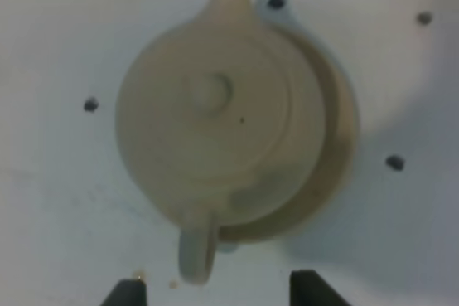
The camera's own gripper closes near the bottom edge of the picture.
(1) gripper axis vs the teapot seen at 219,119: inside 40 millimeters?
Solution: yes
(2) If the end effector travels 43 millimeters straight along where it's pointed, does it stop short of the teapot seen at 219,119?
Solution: yes
